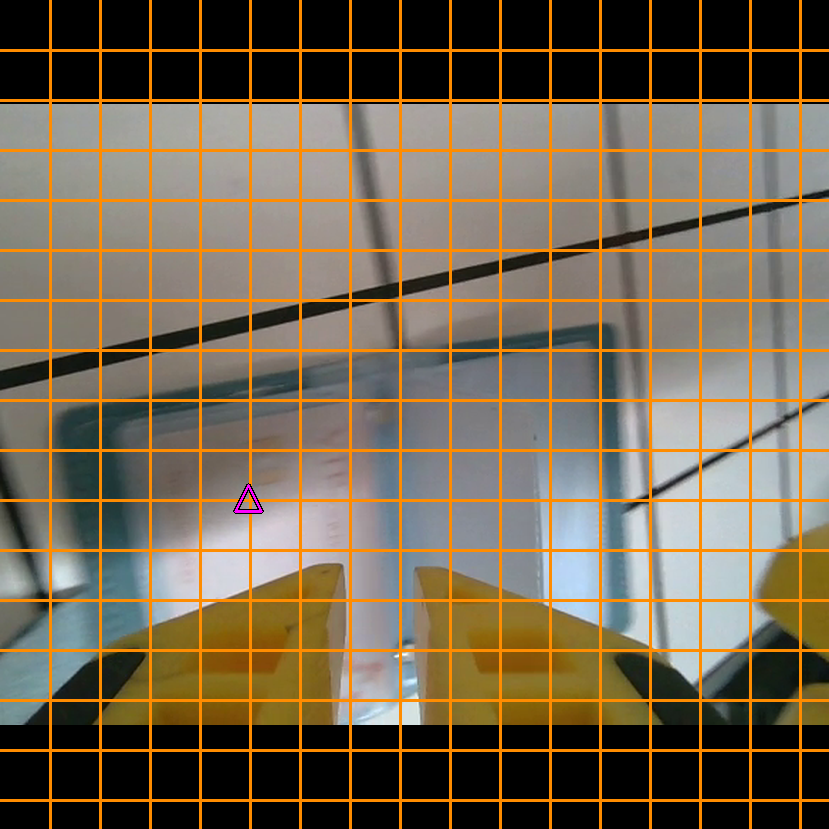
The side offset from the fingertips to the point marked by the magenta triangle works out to 32 mm left.
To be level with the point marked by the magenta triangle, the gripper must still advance 43 mm.
